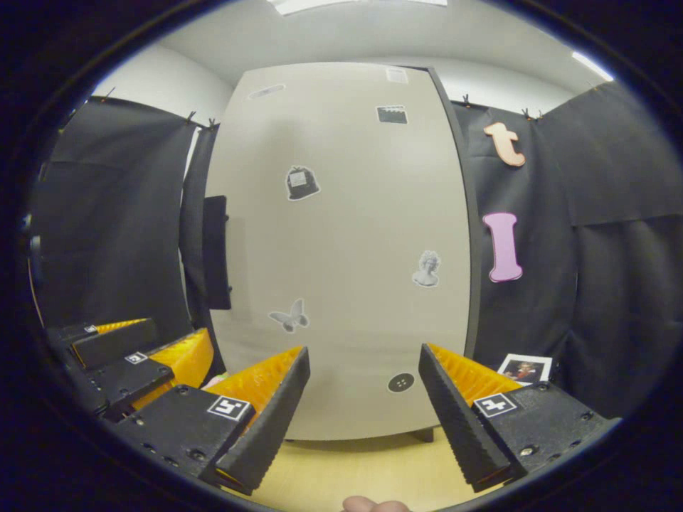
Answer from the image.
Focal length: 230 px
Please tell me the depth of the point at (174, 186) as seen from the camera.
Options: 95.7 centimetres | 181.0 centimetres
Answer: 95.7 centimetres
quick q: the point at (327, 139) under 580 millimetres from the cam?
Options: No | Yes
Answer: Yes
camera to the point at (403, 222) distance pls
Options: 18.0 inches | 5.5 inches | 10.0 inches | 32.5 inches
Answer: 10.0 inches
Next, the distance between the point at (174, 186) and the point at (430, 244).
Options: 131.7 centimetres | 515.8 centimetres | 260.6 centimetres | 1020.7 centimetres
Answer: 131.7 centimetres
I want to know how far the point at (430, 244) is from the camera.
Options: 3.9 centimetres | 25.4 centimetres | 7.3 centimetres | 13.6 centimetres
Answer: 25.4 centimetres
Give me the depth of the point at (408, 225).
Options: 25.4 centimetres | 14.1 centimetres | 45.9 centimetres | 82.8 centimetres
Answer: 25.4 centimetres
